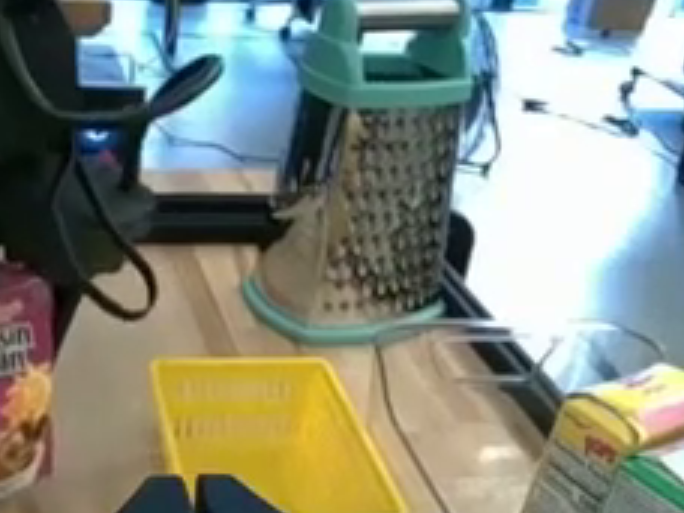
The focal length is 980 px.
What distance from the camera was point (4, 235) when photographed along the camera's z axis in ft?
1.388

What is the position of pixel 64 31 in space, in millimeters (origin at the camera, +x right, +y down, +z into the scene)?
(-106, -87, 370)

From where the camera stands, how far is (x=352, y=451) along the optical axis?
0.545 metres

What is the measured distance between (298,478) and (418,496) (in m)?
0.073

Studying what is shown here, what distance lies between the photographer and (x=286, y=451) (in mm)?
606

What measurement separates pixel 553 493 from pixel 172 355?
1.040 ft

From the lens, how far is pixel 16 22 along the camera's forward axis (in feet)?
1.153

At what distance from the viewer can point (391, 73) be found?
2.360ft

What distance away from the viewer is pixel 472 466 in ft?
2.095

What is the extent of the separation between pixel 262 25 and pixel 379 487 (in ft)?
14.345

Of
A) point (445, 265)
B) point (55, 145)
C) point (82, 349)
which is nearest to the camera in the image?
point (55, 145)

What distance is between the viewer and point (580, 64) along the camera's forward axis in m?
4.871

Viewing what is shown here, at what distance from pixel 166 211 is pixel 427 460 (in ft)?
1.231

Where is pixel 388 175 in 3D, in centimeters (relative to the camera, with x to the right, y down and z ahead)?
(2.9, -5.7, 73.7)

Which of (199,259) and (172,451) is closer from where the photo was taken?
(172,451)

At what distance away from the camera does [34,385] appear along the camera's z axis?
493 mm

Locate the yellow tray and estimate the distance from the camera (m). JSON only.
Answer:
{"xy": [280, 439], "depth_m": 0.608}
